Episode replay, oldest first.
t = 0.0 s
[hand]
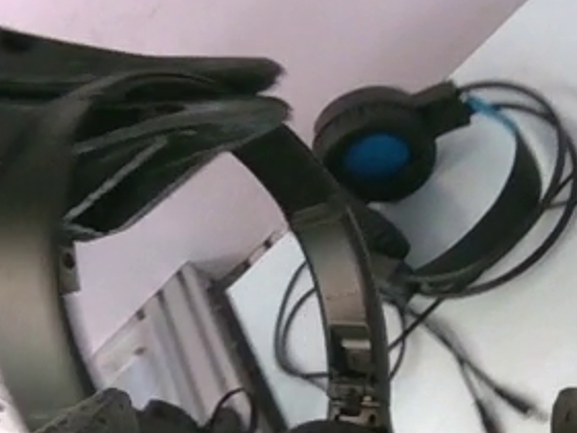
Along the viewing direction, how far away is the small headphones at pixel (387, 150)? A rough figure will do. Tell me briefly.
Roughly 0.71 m from the viewpoint.
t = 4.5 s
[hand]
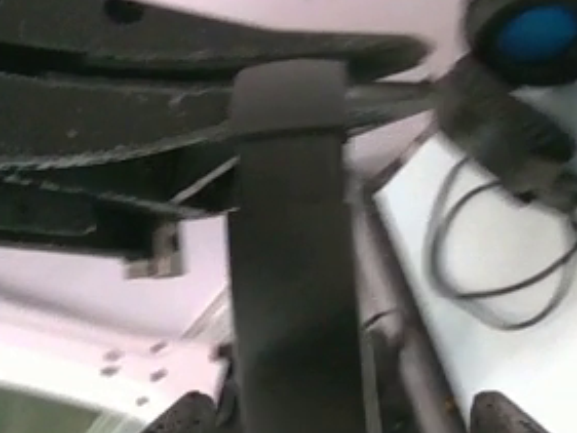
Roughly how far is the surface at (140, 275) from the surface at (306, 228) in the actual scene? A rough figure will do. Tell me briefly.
Roughly 0.12 m.
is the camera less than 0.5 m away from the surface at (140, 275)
yes
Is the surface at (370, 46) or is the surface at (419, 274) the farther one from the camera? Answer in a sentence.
The surface at (419, 274) is deeper.
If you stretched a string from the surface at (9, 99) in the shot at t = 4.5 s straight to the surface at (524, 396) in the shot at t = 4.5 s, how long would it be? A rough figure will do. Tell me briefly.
Just about 0.41 m.
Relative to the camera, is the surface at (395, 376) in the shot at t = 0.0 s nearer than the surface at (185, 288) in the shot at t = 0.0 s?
yes
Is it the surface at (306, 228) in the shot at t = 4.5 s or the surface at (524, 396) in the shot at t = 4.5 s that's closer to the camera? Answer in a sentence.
The surface at (306, 228) in the shot at t = 4.5 s is the nearer one.
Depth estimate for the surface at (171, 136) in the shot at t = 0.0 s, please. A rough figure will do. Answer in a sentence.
The depth is 0.28 m.
